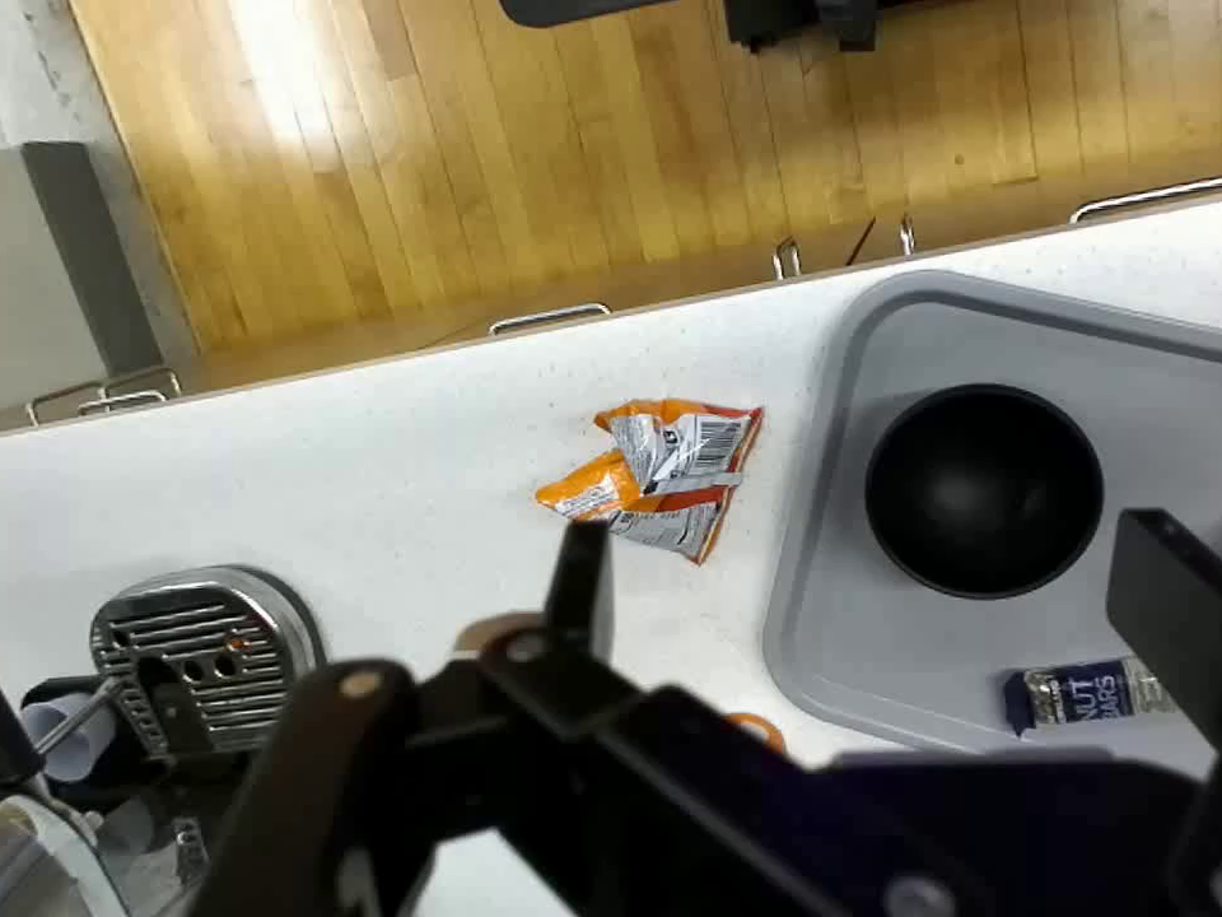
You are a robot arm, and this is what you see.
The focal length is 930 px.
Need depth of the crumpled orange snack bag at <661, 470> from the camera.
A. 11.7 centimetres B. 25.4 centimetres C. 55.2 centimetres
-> C.
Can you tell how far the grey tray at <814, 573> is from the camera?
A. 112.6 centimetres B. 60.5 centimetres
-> B.
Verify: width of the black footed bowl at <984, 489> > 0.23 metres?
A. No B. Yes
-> A.
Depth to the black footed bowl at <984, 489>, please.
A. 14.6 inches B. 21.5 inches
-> B.
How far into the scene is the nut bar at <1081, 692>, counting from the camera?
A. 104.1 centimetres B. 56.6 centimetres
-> B.
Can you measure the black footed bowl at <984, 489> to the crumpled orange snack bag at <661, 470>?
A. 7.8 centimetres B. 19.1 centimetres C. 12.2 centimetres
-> B.
